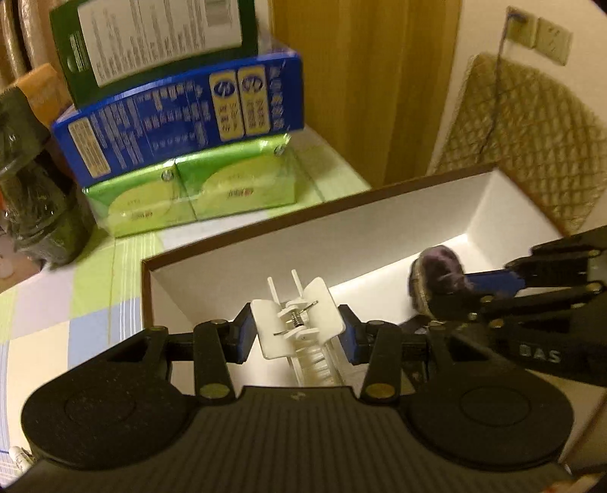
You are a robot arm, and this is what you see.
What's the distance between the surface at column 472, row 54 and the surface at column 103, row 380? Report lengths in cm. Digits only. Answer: 80.3
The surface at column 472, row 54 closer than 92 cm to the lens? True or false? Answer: True.
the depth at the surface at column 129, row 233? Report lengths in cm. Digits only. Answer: 32.0
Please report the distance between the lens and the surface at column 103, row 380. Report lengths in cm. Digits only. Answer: 5.3
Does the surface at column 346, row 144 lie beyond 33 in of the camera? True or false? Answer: False.
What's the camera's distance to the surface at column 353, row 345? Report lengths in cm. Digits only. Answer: 10.3
